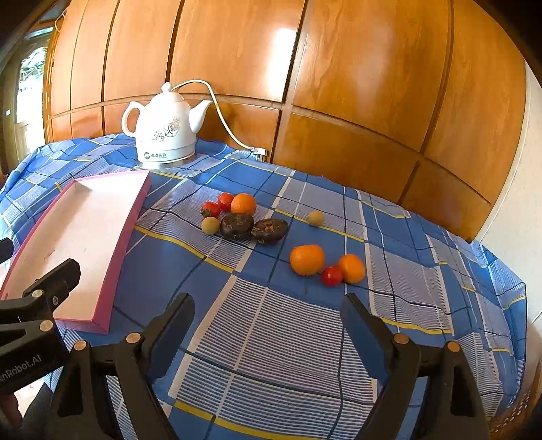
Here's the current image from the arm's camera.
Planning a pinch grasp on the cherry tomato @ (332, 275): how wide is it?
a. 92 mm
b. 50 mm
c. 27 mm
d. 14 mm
c.

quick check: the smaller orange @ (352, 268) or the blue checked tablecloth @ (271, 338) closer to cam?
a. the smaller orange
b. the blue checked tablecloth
b.

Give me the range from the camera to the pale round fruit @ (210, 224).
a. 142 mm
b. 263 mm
b.

